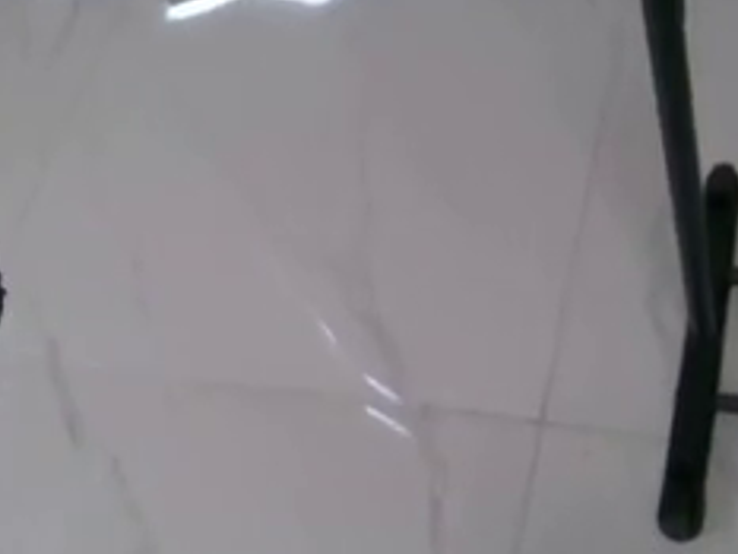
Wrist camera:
- The spot at (498, 36) closer than the spot at (441, 416)? Reply YES or NO.
- NO
- What's the range from the camera to the spot at (121, 144)?
- Approx. 4.4 ft
- how far is the spot at (185, 343) from the spot at (254, 280) in real life
- Approx. 0.4 ft
- How far is the spot at (533, 39) away from the spot at (441, 416)?
- Approx. 1.6 ft
- depth from camera for the spot at (185, 343)
- Approx. 3.8 ft
